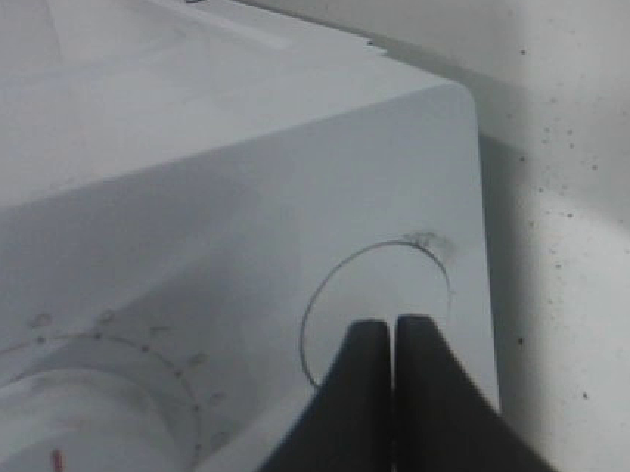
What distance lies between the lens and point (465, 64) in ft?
0.561

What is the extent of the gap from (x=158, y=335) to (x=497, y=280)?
0.090 m

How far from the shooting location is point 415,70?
0.151m

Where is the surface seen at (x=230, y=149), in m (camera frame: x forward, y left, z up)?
(0.128, 0.014, 0.015)

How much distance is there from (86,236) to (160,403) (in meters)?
0.033

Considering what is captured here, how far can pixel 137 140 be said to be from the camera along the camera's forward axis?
136 mm

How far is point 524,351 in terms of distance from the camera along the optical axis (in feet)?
0.590

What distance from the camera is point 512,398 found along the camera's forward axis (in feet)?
0.618

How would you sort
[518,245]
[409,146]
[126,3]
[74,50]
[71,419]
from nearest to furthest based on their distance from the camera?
[71,419] < [409,146] < [518,245] < [74,50] < [126,3]

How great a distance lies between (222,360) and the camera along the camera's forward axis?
134mm

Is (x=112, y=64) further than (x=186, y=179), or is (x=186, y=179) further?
(x=112, y=64)

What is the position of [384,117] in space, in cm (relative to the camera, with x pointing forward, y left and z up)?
(13.5, -1.3, 2.2)

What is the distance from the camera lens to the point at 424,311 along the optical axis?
0.491 ft

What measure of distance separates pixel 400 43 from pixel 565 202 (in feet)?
0.231

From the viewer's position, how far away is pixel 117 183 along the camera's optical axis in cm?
12.0

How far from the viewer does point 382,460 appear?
8.4 centimetres

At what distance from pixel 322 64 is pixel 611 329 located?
86 millimetres

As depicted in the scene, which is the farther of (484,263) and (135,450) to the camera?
(484,263)

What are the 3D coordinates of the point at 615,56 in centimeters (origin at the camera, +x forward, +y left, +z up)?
(12.8, -5.4, 3.2)

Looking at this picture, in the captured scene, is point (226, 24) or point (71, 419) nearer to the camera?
point (71, 419)

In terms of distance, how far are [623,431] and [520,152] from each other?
0.062 metres

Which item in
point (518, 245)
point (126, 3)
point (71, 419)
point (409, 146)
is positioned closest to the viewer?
point (71, 419)
